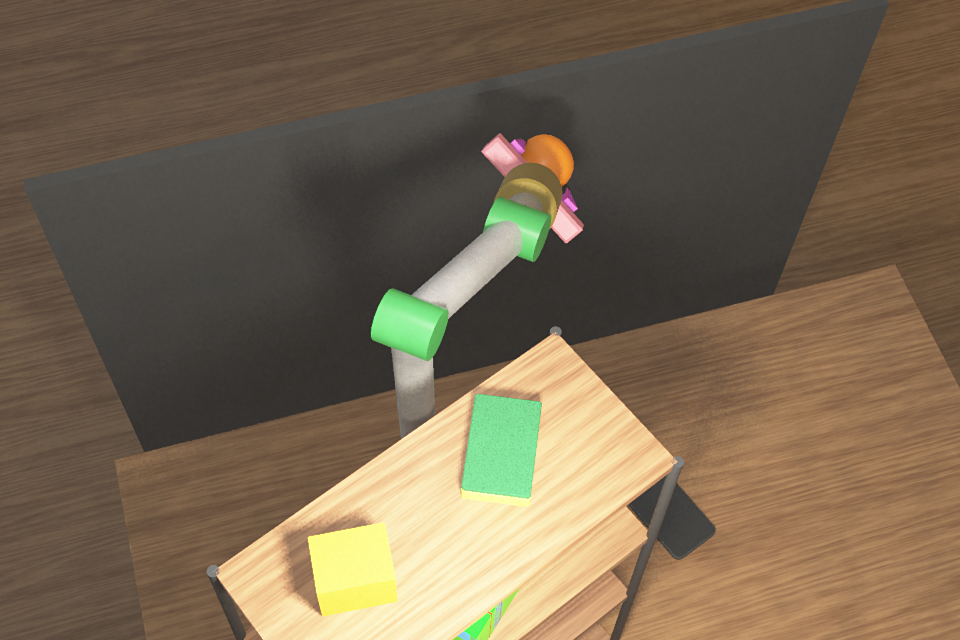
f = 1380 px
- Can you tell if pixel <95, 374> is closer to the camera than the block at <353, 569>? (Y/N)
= N
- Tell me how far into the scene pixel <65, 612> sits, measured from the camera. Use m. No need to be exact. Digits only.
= 2.6
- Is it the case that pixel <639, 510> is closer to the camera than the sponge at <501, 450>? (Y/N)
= N
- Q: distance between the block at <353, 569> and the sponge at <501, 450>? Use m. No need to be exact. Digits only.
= 0.2
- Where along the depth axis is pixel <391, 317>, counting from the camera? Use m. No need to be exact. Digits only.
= 1.3
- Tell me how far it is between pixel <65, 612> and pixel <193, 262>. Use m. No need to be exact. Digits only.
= 0.9
